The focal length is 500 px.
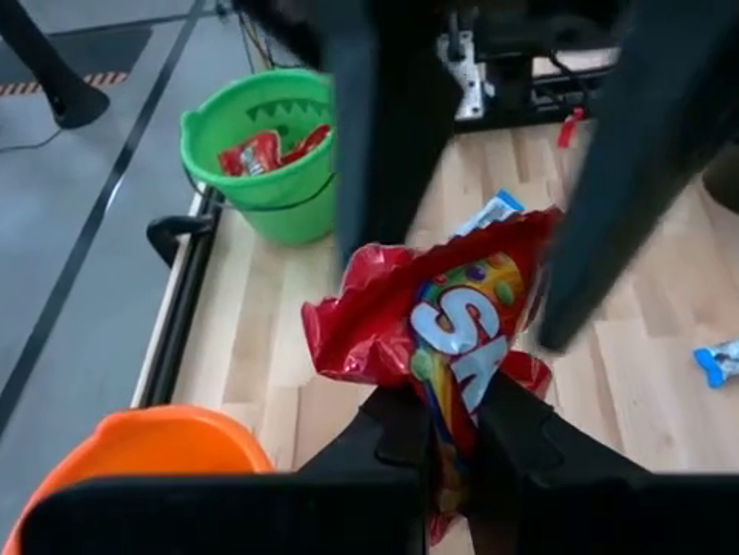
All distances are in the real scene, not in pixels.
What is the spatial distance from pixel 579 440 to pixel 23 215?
8.030ft

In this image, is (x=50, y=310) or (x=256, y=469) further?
(x=50, y=310)

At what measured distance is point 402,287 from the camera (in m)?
0.09

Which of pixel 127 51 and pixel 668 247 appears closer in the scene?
pixel 668 247

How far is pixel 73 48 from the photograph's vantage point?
2742 millimetres

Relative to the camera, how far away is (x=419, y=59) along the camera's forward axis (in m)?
0.12

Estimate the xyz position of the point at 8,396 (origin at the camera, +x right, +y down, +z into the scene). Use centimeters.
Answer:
(-110.3, 36.6, 157.1)

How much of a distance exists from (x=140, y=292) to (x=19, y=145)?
3.997 feet

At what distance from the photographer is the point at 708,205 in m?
0.49

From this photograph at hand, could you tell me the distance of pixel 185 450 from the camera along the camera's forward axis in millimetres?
356

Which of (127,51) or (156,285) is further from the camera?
(127,51)

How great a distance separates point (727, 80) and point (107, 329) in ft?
5.97

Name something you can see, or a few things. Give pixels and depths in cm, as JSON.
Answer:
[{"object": "red candy packet", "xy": [431, 327], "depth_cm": 8.3}]

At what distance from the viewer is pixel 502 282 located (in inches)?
3.49

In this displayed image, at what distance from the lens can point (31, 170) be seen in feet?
7.27

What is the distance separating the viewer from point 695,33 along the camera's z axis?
72 millimetres

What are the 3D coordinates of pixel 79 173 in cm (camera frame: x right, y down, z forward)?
(-121.2, -43.5, 214.8)
